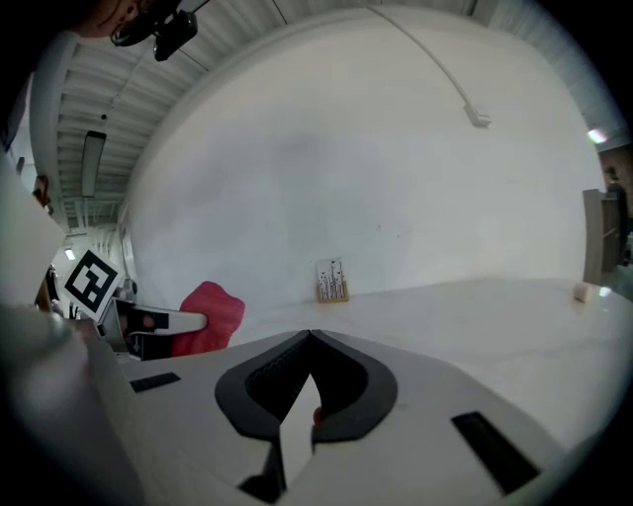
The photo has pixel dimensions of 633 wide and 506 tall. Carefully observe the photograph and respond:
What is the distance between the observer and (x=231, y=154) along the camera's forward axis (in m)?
0.534

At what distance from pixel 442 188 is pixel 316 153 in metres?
0.432

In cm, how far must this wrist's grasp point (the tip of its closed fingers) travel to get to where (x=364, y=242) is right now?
40.5

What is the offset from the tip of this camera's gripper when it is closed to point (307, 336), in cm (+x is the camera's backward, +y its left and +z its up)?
(1.2, 0.0, -0.3)

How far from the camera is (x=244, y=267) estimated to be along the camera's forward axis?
1.938 ft

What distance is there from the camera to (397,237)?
438mm

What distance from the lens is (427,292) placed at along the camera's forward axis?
409 millimetres

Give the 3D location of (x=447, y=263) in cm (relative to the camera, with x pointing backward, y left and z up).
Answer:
(-39.9, -42.9, -2.9)

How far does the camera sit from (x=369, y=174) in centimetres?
43.0

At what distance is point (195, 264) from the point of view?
66.7 cm

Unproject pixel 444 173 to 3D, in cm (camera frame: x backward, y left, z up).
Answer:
(-36.0, -41.2, 26.2)

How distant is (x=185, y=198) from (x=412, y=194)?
3.443 ft

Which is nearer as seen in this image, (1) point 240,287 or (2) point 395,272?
(2) point 395,272

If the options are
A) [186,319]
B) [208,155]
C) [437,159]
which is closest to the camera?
[186,319]

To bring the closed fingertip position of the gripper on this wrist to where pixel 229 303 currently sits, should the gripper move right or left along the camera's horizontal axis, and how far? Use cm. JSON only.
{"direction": "left", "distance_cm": 12.8}

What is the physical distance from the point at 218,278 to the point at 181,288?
404mm

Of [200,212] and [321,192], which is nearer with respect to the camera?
[321,192]

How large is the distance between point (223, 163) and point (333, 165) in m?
0.503

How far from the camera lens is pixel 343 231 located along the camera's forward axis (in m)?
0.480

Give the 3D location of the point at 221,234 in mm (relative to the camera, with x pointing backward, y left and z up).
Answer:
(-598, 426, 88)

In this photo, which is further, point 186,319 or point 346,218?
point 346,218

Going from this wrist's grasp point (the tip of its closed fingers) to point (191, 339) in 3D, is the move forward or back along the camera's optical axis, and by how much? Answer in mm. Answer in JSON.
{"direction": "forward", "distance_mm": 36}

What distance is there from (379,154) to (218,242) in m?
0.730

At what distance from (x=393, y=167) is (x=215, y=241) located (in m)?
0.771

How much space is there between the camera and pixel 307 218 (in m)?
0.504

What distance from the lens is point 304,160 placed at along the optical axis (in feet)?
1.556

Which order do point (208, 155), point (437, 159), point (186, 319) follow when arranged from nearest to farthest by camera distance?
point (186, 319)
point (437, 159)
point (208, 155)
